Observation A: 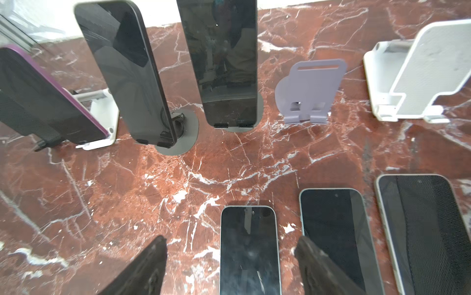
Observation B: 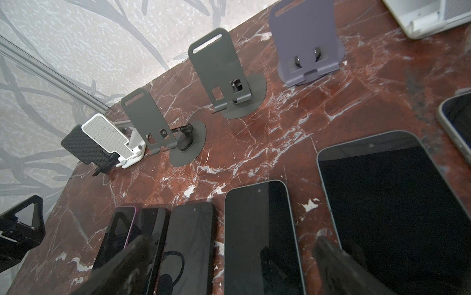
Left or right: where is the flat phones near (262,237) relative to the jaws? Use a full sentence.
Relative to the gripper, the flat phones near (262,237) are on the right.
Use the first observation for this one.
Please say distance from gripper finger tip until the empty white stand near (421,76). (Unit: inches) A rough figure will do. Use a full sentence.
The empty white stand near (421,76) lies roughly 10 inches from the fingertips.
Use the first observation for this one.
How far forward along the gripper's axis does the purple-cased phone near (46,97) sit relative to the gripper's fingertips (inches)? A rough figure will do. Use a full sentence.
Along where the gripper points, the separation between its tips and the purple-cased phone near (46,97) is 7 inches.
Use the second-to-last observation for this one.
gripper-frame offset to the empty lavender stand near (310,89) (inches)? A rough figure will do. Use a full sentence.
To touch the empty lavender stand near (310,89), the robot must shift its gripper 4 inches right, 2 inches up and 6 inches forward.
